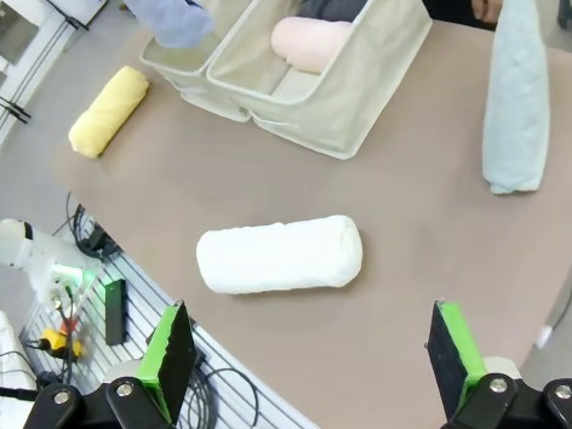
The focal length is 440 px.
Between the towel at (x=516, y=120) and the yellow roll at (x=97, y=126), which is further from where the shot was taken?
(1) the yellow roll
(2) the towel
1
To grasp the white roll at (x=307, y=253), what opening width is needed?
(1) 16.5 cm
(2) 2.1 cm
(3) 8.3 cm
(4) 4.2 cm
3
